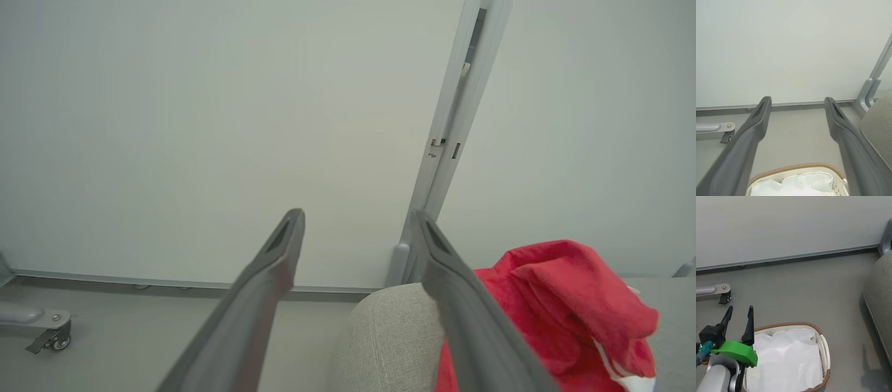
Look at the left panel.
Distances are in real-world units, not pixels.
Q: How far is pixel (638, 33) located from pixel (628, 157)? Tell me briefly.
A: About 10.7 inches, straight-line.
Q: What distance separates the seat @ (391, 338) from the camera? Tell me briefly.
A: Somewhere near 12.3 inches.
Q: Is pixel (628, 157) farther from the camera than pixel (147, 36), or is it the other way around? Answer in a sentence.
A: I'd go with pixel (628, 157).
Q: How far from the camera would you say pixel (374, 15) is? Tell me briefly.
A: 17.2 inches or so.
